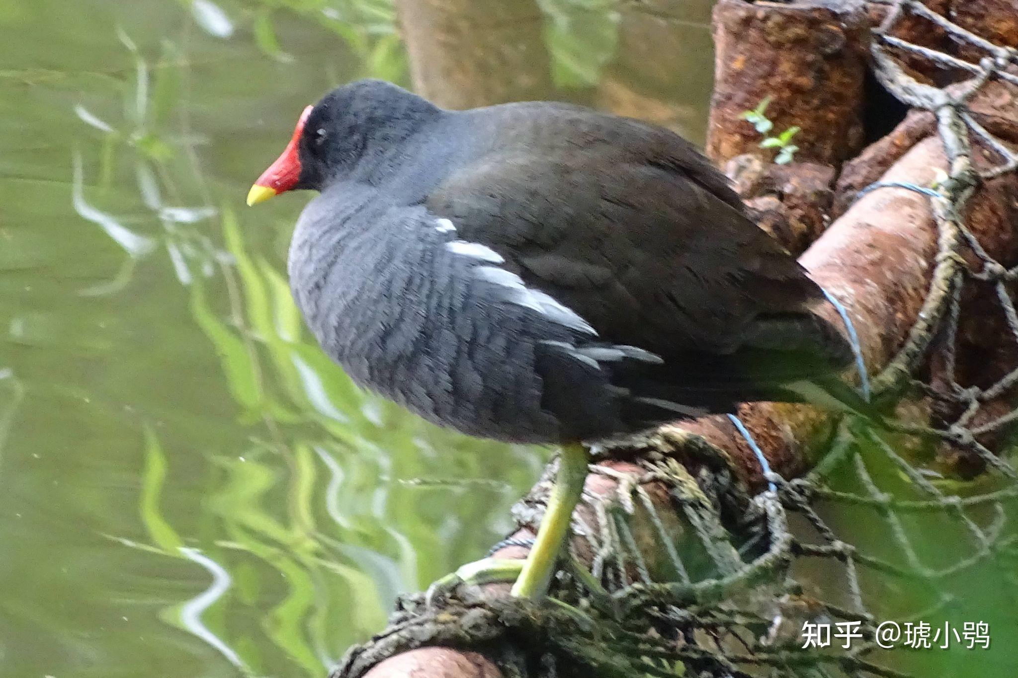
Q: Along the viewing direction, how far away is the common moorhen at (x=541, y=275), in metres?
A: The distance from the camera to the common moorhen at (x=541, y=275) is 0.683 m.
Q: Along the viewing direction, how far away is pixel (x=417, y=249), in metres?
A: The distance from the camera to pixel (x=417, y=249) is 0.698 m.
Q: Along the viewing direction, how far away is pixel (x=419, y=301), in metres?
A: The distance from the camera to pixel (x=419, y=301) is 0.697 m.
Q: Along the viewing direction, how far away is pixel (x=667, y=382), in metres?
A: The distance from the camera to pixel (x=667, y=382) is 0.703 m.
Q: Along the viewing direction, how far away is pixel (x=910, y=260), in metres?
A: The distance from the camera to pixel (x=910, y=260) is 0.877 m.
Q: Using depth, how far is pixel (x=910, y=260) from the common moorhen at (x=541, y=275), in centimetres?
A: The Euclidean distance from pixel (x=910, y=260) to the common moorhen at (x=541, y=275) measures 28.5 cm.
